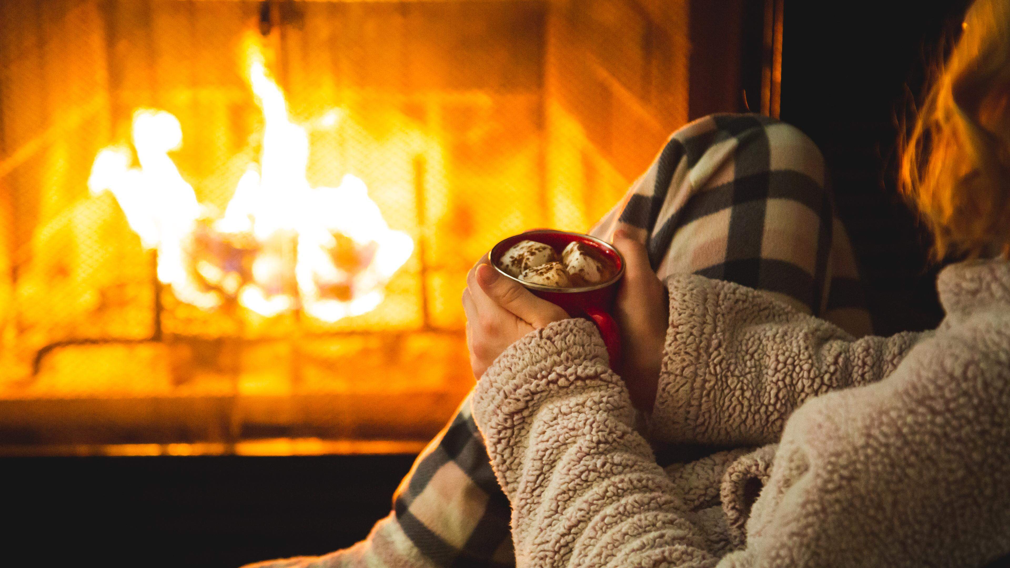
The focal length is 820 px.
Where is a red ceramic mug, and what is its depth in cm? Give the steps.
Pixel: (581, 296)
Endpoints: (521, 233), (620, 341)
Size in the image = √((620 − 521)² + (341 − 233)²) = 147 px
Actual size ≈ 10.0 cm
Depth = focal length × actual size ÷ size in the image = 820 × 10.0 ÷ 147 = 55.8 cm
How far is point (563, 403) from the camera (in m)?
0.518
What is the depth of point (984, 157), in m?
0.450
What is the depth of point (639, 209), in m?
0.757
